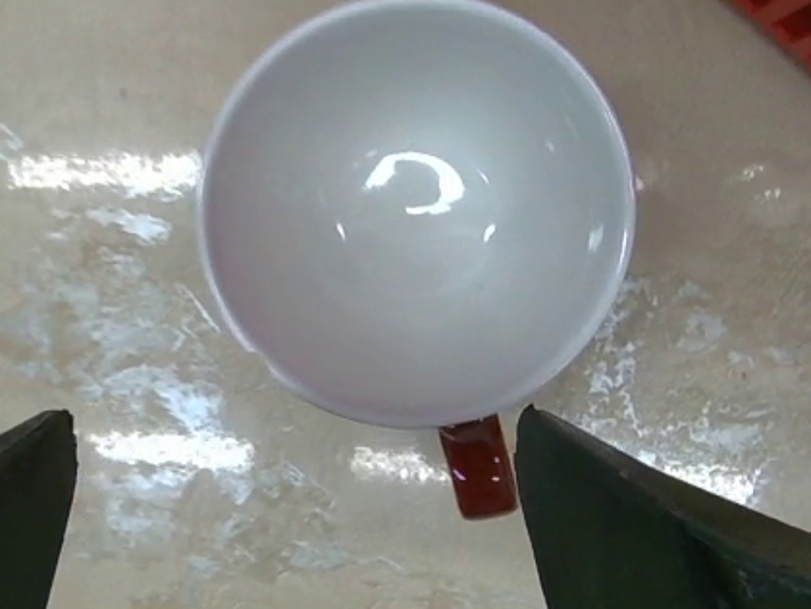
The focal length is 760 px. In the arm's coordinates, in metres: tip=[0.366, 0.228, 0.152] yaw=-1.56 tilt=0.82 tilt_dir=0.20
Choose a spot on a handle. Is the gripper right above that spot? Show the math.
Handle: at (474, 450)
Where the gripper would land: (337, 389)
Offset right in the picture ≈ 0.037 m
Offset up in the picture ≈ -0.017 m
Picture right, in the arm's axes = (cos(yaw), sin(yaw)) = (cos(-1.56), sin(-1.56)) = (0.011, -1.000)
Picture up, in the arm's axes = (-sin(yaw), cos(yaw)) = (1.000, 0.011)
Move = offset right * picture right + offset up * picture up = 0.037 * (0.011, -1.000) + (-0.017) * (1.000, 0.011) = (-0.017, -0.037) m
Goal = tip + move = (0.366, 0.228) + (-0.017, -0.037) = (0.349, 0.191) m
Distance to move = sqrt((-0.017)^2 + (-0.037)^2) = 0.041 m
Lined up (within 0.02 m)? 0.041 >= 0.02, so no
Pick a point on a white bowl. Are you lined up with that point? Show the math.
White bowl: at (420, 199)
Where the gripper would land: (337, 389)
Offset right in the picture ≈ 0.019 m
Offset up in the picture ≈ 0.058 m
Picture right, in the arm's axes = (cos(yaw), sin(yaw)) = (cos(-1.56), sin(-1.56)) = (0.011, -1.000)
Picture up, in the arm's axes = (-sin(yaw), cos(yaw)) = (1.000, 0.011)
Move = offset right * picture right + offset up * picture up = 0.019 * (0.011, -1.000) + 0.058 * (1.000, 0.011) = (0.058, -0.018) m
Goal = tip + move = (0.366, 0.228) + (0.058, -0.018) = (0.424, 0.210) m
Distance to move = sqrt(0.058^2 + (-0.018)^2) = 0.061 m
Lined up (within 0.02 m)? 0.061 >= 0.02, so no
